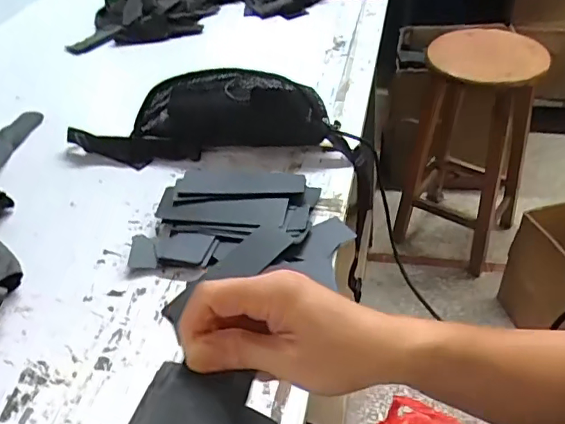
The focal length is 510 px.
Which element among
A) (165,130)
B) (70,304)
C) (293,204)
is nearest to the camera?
(70,304)

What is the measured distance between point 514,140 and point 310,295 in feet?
4.564

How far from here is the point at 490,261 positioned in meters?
1.554

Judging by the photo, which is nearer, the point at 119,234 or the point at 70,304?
the point at 70,304

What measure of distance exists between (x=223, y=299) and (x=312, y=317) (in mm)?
50

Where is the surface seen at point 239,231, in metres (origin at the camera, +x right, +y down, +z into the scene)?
(-0.048, 0.022, 0.571)

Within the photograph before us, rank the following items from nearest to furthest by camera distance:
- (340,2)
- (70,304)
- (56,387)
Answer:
(56,387) < (70,304) < (340,2)

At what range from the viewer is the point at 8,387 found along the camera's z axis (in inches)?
18.46

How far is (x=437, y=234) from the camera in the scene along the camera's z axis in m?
1.657

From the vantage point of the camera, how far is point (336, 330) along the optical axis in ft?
0.907

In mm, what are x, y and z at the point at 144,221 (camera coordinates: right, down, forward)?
(-168, 11, 627)

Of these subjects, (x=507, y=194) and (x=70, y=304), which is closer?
(x=70, y=304)

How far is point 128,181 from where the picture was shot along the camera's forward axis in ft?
2.264

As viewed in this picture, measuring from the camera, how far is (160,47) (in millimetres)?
1044

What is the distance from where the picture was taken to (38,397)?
1.501 feet

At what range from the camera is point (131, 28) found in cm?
110.1

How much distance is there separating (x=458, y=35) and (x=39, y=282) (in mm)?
1099

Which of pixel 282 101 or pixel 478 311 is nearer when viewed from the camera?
pixel 282 101

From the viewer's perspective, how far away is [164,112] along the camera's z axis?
2.455 ft

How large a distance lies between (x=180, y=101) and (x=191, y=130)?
4.4cm

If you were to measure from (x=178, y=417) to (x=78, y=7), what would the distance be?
1037 mm

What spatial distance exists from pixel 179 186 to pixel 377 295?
98.2 centimetres

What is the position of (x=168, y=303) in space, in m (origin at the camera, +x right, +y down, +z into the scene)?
(-0.116, 0.093, 0.523)
